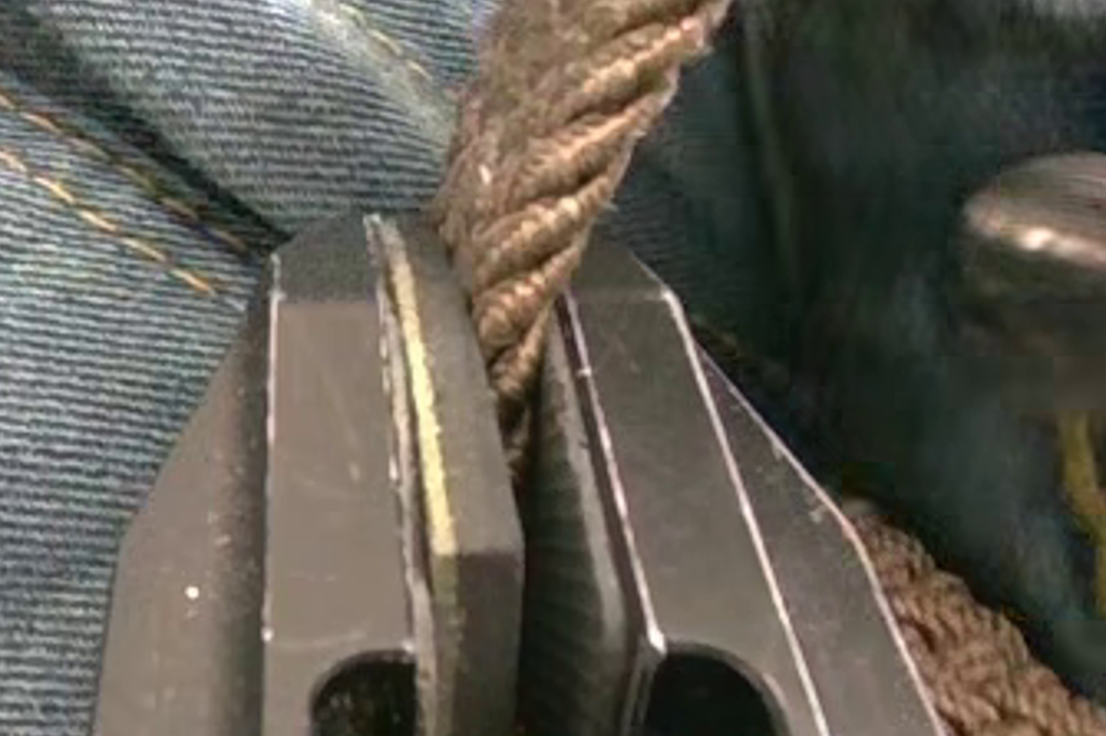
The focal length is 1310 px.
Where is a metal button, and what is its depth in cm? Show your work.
Location: (1097, 285)
Opposite edges: (1094, 156), (1094, 414)
Span in pixels = 414 − 156 = 258 px
True span ≈ 1.7 cm
Depth = focal length × true span ÷ span in pixels = 1310 × 1.7 ÷ 258 = 8.6 cm
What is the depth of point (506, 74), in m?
0.07
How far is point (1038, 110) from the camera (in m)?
0.08
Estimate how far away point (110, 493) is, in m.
0.10
